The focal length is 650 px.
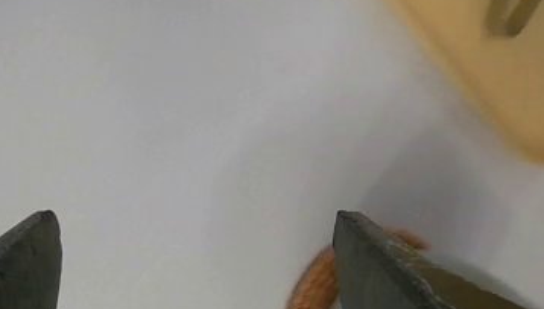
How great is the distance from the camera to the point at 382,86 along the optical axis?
34.2 cm

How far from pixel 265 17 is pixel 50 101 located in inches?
4.19

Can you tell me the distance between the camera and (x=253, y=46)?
0.306 metres

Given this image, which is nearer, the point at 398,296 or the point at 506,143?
the point at 398,296

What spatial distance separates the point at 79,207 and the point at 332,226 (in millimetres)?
130

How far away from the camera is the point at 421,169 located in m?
0.362

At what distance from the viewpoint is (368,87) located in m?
0.339

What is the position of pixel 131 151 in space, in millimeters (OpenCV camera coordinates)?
(-63, -1, 284)

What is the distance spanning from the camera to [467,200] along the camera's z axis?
38.0 centimetres

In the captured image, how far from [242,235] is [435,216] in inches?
4.62

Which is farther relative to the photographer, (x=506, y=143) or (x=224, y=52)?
(x=506, y=143)

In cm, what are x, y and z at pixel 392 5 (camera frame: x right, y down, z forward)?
(6.0, -7.6, 33.8)

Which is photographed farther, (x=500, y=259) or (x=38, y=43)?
(x=500, y=259)

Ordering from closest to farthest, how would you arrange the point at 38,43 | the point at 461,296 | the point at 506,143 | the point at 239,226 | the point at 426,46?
the point at 461,296 → the point at 38,43 → the point at 239,226 → the point at 426,46 → the point at 506,143

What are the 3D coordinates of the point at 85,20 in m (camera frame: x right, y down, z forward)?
(-0.079, -0.056, 0.267)

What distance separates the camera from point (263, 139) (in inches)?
12.37

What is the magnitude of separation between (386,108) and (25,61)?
0.599 ft

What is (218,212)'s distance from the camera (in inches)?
12.13

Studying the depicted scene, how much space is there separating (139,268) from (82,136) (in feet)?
0.217

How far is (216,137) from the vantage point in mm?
303

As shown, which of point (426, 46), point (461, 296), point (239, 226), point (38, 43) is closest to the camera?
point (461, 296)

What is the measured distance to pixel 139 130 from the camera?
28.5 cm

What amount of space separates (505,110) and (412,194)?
0.074 m
